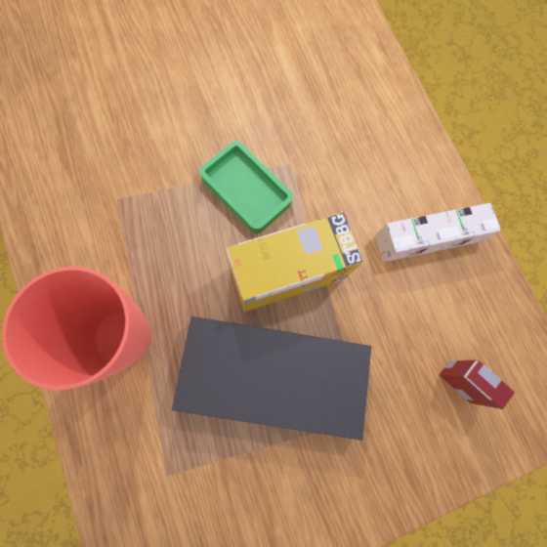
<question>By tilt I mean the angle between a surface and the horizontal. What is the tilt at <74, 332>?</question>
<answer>approx. 81°</answer>
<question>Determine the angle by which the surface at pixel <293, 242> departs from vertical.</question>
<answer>approx. 90°</answer>
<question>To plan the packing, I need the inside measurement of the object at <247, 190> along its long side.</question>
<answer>approx. 10 centimeters</answer>
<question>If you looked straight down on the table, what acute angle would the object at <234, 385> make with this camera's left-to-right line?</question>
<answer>approx. 9°</answer>
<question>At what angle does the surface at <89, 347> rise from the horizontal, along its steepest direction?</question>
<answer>approx. 80°</answer>
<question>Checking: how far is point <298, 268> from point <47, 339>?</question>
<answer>approx. 25 centimeters</answer>
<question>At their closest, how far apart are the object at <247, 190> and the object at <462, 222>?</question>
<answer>approx. 12 centimeters</answer>
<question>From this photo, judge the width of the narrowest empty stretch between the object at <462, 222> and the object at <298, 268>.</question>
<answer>approx. 6 centimeters</answer>
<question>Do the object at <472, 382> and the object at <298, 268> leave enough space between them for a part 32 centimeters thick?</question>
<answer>no</answer>
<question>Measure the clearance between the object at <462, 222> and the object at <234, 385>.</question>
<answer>approx. 11 centimeters</answer>
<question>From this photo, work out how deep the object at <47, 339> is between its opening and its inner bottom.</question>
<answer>approx. 14 centimeters</answer>
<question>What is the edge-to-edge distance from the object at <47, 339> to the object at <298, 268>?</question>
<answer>approx. 10 centimeters</answer>
